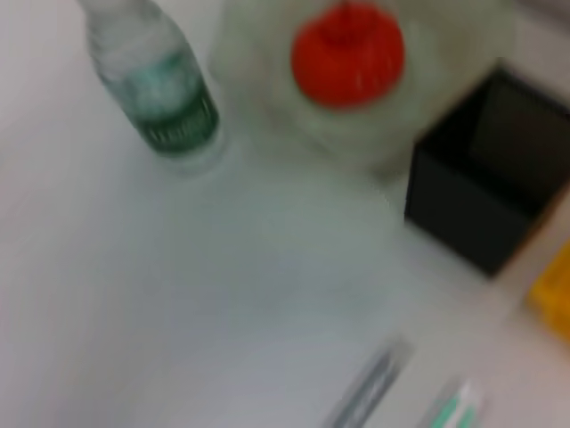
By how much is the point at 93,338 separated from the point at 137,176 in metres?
0.130

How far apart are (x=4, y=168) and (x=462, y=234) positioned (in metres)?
0.372

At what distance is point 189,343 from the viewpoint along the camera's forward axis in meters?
0.369

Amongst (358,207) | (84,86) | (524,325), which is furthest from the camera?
(84,86)

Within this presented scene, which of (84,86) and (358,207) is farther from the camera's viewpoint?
(84,86)

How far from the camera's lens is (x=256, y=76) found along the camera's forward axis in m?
0.430

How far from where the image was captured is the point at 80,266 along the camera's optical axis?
16.00 inches

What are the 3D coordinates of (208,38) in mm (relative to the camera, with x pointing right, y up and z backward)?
(-75, 162, -497)

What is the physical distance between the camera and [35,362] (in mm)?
379

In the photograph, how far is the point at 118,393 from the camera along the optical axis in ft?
1.185

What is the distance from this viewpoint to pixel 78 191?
43.7 centimetres

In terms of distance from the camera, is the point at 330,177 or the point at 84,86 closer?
the point at 330,177

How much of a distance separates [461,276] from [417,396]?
0.276 feet

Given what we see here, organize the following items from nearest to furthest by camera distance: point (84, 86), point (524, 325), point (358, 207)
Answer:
point (524, 325), point (358, 207), point (84, 86)

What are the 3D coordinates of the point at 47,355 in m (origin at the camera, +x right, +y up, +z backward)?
(-0.170, -0.098, -0.380)

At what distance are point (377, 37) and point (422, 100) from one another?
67 mm

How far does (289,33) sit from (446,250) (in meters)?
0.222

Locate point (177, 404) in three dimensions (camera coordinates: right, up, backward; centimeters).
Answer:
(-7.4, -12.3, -35.3)

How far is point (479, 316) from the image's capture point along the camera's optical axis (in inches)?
13.76

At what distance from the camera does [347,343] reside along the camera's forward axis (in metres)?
0.353

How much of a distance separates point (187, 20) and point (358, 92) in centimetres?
20.6

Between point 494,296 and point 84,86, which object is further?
point 84,86

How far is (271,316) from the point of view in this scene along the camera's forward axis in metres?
0.369
